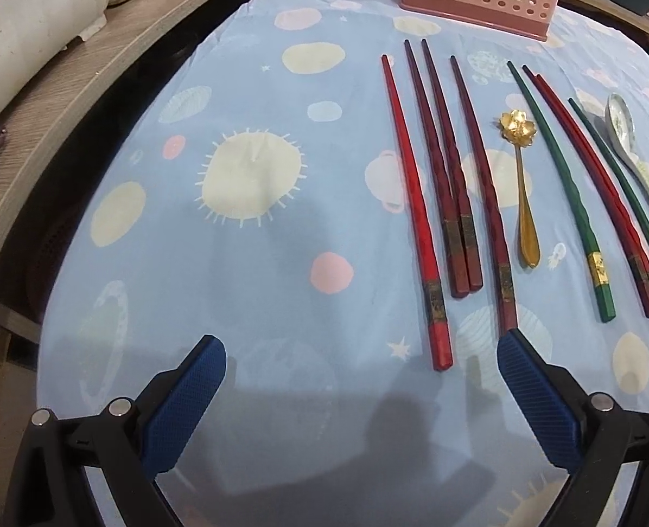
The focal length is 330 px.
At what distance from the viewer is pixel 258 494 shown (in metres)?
0.113

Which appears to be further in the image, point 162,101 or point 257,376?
point 162,101

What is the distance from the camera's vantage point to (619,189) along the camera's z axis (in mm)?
163

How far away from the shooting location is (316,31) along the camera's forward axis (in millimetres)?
262

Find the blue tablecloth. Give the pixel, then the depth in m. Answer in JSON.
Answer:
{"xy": [249, 264], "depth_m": 0.160}

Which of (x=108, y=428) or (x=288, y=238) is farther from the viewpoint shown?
(x=288, y=238)

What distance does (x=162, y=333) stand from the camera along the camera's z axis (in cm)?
14.7

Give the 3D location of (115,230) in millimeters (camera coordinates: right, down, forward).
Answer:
(-131, -17, 178)

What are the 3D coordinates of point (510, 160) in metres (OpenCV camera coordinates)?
(0.116, -0.064, 0.179)

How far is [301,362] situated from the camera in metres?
0.138

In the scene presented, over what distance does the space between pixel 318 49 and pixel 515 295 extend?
0.246 metres

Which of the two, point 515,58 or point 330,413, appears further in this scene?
point 515,58

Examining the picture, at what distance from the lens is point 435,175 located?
174 millimetres

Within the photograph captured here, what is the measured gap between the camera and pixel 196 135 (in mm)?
205

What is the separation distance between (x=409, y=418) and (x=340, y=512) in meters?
0.050

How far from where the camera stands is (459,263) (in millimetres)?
148

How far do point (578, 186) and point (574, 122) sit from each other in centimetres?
7.0

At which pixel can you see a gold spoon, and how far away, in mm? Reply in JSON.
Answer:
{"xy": [521, 188], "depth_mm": 169}

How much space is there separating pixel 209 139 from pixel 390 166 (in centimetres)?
12.0
